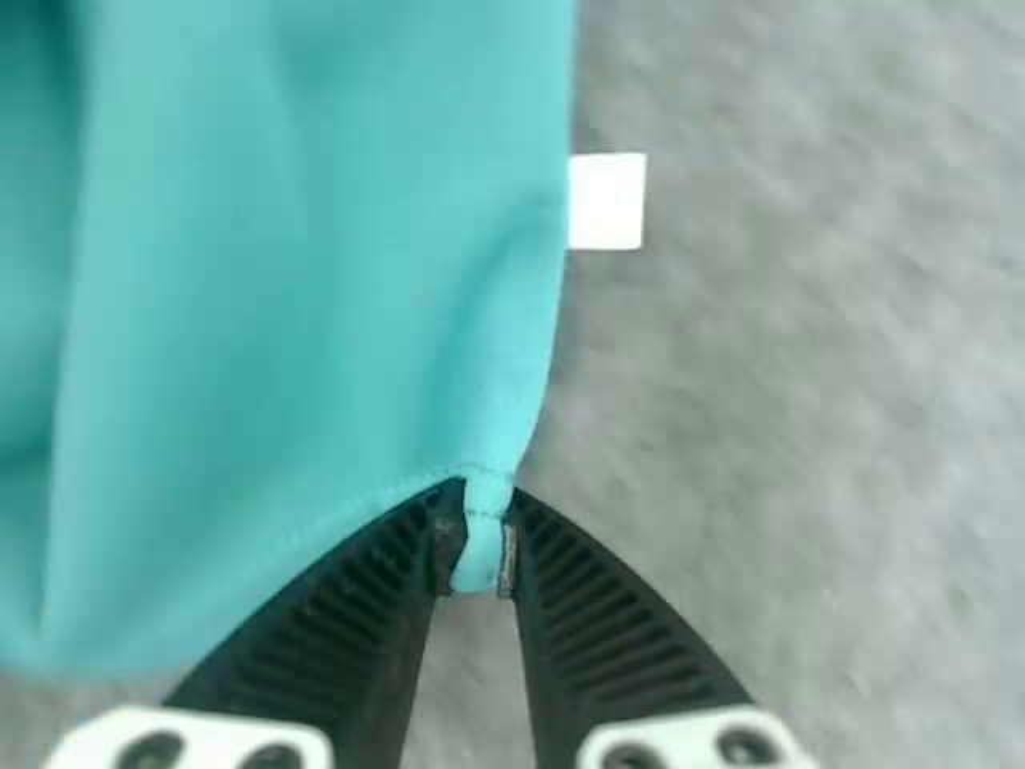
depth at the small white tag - 12 centimetres.
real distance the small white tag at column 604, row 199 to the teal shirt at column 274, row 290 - 6 centimetres.
